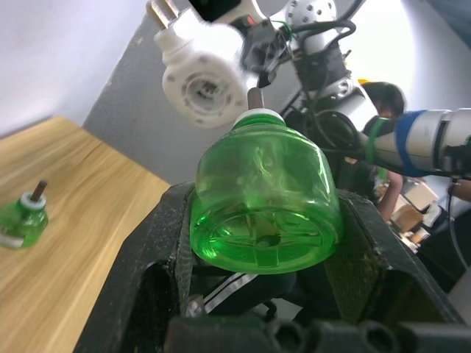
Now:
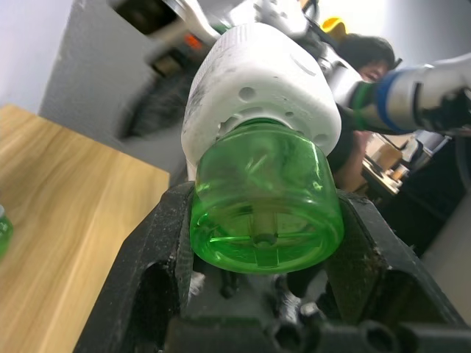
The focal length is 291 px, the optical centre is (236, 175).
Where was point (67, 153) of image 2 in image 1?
[102, 165]
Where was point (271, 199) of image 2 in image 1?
moved
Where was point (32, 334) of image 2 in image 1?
[48, 321]
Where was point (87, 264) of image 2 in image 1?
[106, 267]
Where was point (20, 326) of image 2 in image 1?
[39, 312]
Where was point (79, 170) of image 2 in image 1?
[110, 181]
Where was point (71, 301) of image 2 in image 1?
[86, 298]
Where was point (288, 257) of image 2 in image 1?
on the gripper
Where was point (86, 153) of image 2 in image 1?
[119, 168]
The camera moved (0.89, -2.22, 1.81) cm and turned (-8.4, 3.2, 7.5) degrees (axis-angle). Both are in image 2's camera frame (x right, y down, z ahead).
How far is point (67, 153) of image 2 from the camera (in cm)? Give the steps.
Same point in image 1: (102, 165)
Lens distortion: small
Corrected for the turn = (102, 165) rotated by (8.4, -3.2, -7.5) degrees = (77, 141)
Parallax in y = 141 - 153 = -12 px
Pixels from centre = 141 - 175 = -34 px
Depth = (focal length · move down - pixels from centre · move ahead) / parallax = (291 · (-2.22) - (-34) · 1.81) / (-12) = (-646.02 - (-61.54)) / (-12) = -584.48 / (-12) = 48.7 cm
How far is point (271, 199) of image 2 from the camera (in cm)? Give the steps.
Same point in image 1: it moved, so can't triangulate
Depth ≈ 7.1 cm
